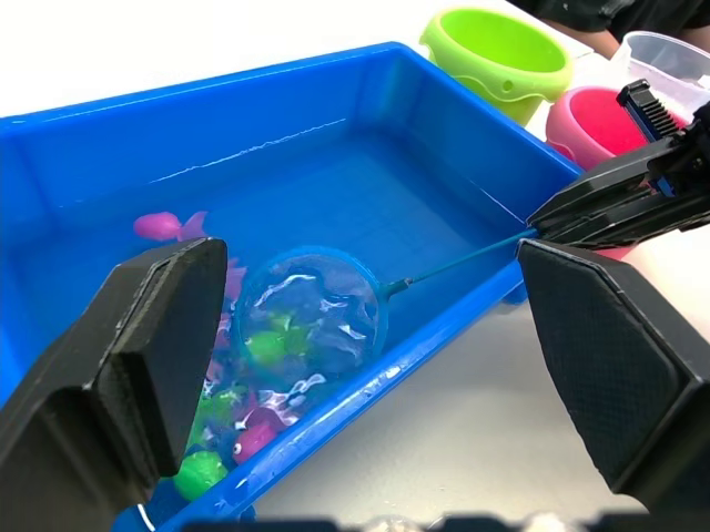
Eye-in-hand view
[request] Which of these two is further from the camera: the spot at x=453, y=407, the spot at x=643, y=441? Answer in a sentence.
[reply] The spot at x=453, y=407 is more distant.
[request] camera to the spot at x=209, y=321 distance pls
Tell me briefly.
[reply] Estimated at 87mm.
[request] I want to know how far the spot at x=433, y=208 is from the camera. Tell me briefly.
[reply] Roughly 319mm from the viewpoint.
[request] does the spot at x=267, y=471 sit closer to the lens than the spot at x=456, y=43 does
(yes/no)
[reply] yes
